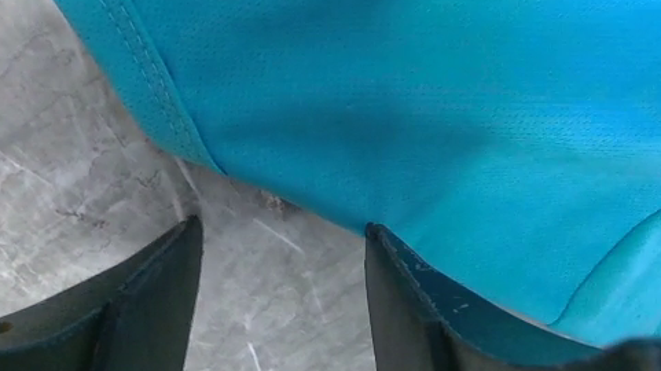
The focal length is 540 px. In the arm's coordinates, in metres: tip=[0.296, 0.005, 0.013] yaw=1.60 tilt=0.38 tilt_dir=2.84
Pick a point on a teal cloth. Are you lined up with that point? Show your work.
Teal cloth: pixel (467, 43)
Going straight down, the gripper lands at: (279, 220)
Gap right in the image ~ 0.046 m
Gap up in the image ~ 0.052 m
Image right, in the arm's axes = (cos(yaw), sin(yaw)) = (cos(1.60), sin(1.60)) = (-0.029, 1.000)
Image up, in the arm's axes = (-sin(yaw), cos(yaw)) = (-1.000, -0.029)
Move = gap right * image right + gap up * image up = 0.046 * (-0.029, 1.000) + 0.052 * (-1.000, -0.029) = (-0.053, 0.044) m
Goal = tip + move = (0.296, 0.005) + (-0.053, 0.044) = (0.243, 0.049) m
Length of the move = sqrt((-0.053)**2 + 0.044**2) = 0.069 m
Lined up (within 0.02 m)? 0.069 >= 0.02, so no
